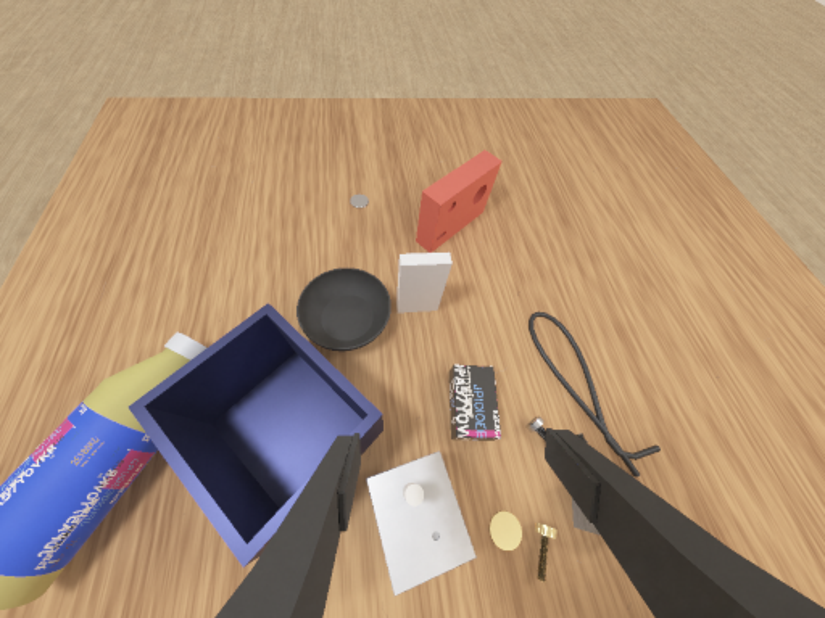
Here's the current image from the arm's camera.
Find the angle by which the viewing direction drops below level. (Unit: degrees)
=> 62
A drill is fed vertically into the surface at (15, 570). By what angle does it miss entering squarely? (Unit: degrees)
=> 51
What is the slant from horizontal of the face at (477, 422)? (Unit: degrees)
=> 0
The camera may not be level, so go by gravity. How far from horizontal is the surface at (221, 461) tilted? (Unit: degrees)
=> 90
